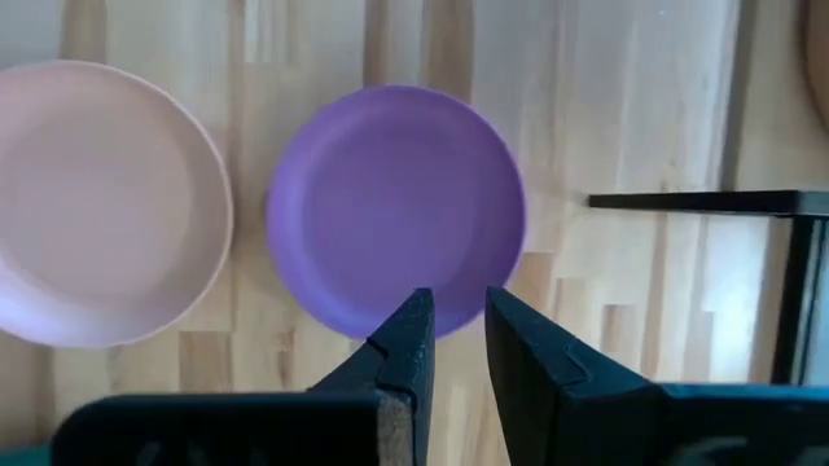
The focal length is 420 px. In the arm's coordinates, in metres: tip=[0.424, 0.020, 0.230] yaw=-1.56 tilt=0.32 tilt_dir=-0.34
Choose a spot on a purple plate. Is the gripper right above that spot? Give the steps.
Purple plate: pixel (397, 206)
Spot straight below the gripper: (402, 240)
Gap right in the picture ≈ -0.004 m
Gap up in the picture ≈ 0.028 m
Picture right, in the arm's axes = (cos(yaw), sin(yaw)) = (cos(-1.56), sin(-1.56)) = (0.011, -1.000)
Picture up, in the arm's axes = (-sin(yaw), cos(yaw)) = (1.000, 0.011)
Move = gap right × picture right + gap up × picture up = -0.004 × (0.011, -1.000) + 0.028 × (1.000, 0.011) = (0.028, 0.004) m
Target = tip + move = (0.424, 0.020) + (0.028, 0.004) = (0.452, 0.024) m
Distance to move = √(0.028² + 0.004²) = 0.028 m
Lined up (within 0.02 m)? 0.028 ≥ 0.02, so no
